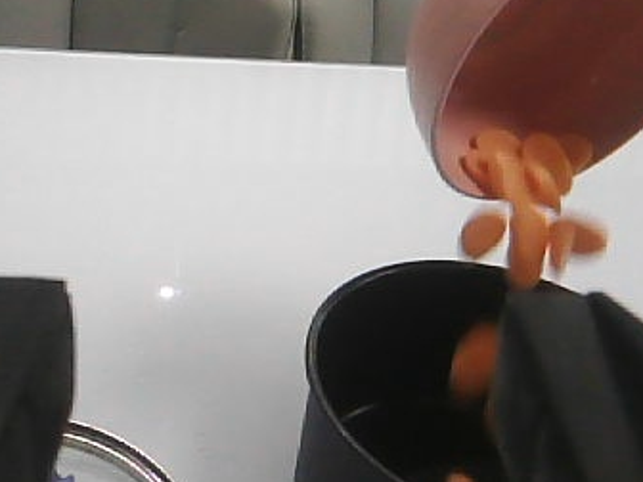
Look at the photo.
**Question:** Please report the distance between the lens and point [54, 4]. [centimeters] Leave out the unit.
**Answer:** 110.4

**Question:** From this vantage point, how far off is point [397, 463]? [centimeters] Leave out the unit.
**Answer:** 48.1

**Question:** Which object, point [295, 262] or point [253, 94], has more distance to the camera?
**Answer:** point [253, 94]

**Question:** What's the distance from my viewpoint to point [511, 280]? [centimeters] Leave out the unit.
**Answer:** 36.8

